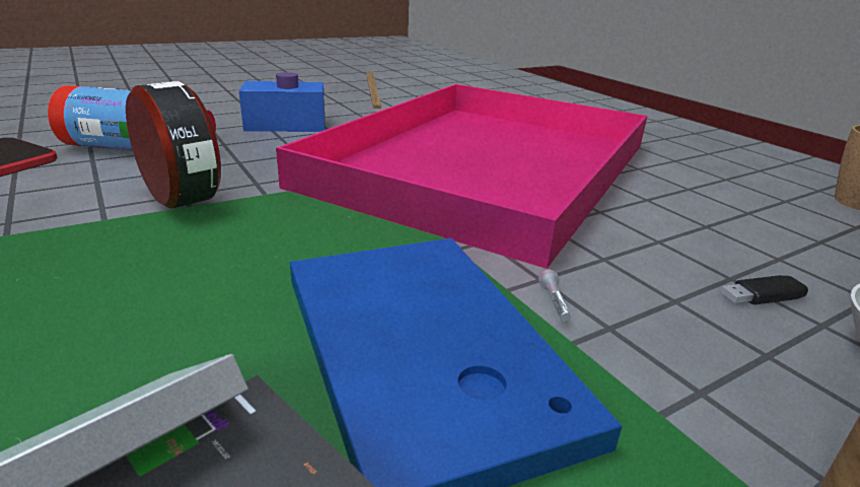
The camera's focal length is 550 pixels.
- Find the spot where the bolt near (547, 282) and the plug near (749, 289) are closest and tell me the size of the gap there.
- approx. 9.7 centimeters
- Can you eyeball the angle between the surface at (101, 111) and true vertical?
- approx. 32°
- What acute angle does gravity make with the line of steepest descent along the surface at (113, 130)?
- approx. 3°
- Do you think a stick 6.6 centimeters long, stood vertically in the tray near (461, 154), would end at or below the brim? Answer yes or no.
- no
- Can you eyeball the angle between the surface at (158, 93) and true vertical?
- approx. 72°
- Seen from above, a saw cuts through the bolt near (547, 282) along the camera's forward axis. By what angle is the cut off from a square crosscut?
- approx. 87°
